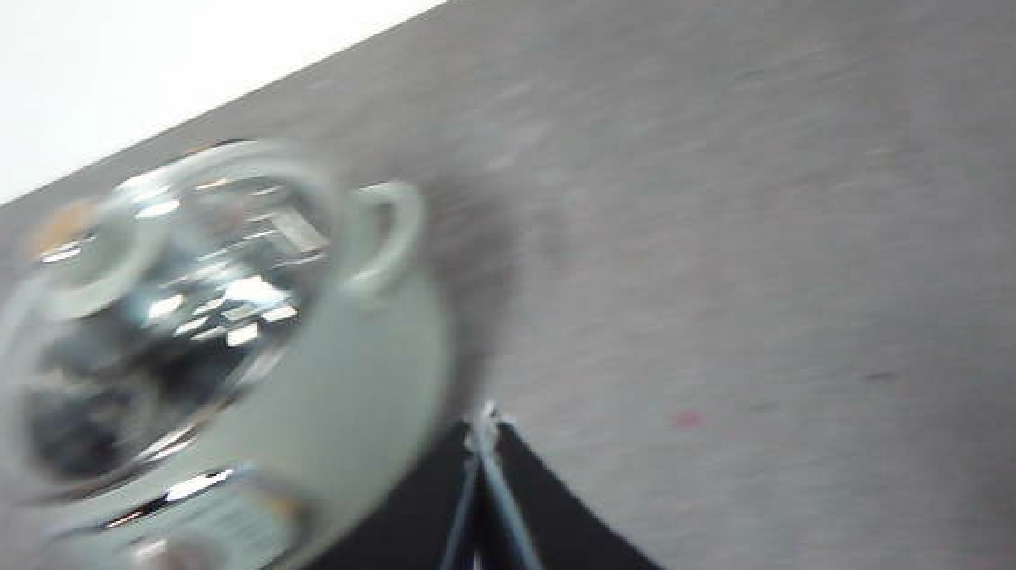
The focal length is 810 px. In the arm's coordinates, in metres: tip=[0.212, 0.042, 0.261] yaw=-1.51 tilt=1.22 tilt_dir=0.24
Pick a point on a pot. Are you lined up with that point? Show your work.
Pot: pixel (241, 393)
Spot straight below the gripper: below the picture
Offset right in the picture ~ -0.171 m
Offset up in the picture ~ 0.145 m
Picture right, in the arm's axes = (cos(yaw), sin(yaw)) = (cos(-1.51), sin(-1.51)) = (0.061, -0.998)
Picture up, in the arm's axes = (-sin(yaw), cos(yaw)) = (0.998, 0.061)
Move = offset right * picture right + offset up * picture up = -0.171 * (0.061, -0.998) + 0.145 * (0.998, 0.061) = (0.134, 0.180) m
Goal = tip + move = (0.212, 0.042) + (0.134, 0.180) = (0.346, 0.222) m
Length of the move = sqrt(0.134**2 + 0.180**2) = 0.224 m
Lined up (within 0.02 m)? 0.224 >= 0.02, so no
